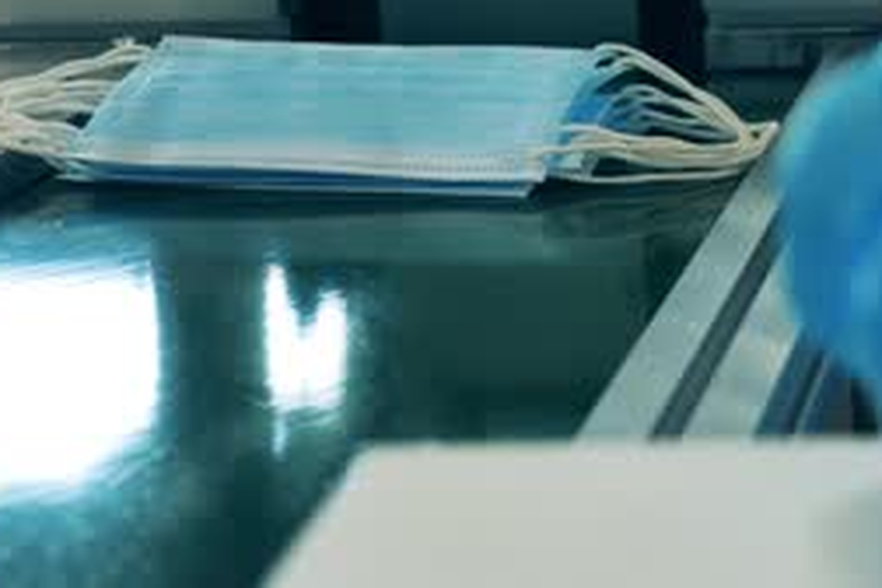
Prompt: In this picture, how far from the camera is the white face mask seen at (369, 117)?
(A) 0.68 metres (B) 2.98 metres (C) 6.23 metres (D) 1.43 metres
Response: (D) 1.43 metres

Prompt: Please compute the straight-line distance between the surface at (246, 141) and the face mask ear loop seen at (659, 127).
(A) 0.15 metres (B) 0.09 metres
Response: (A) 0.15 metres

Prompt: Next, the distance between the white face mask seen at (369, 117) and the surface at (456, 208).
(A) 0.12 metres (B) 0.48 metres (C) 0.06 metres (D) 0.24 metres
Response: (C) 0.06 metres

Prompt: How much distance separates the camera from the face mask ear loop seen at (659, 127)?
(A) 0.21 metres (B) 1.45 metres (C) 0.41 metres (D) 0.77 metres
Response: (B) 1.45 metres

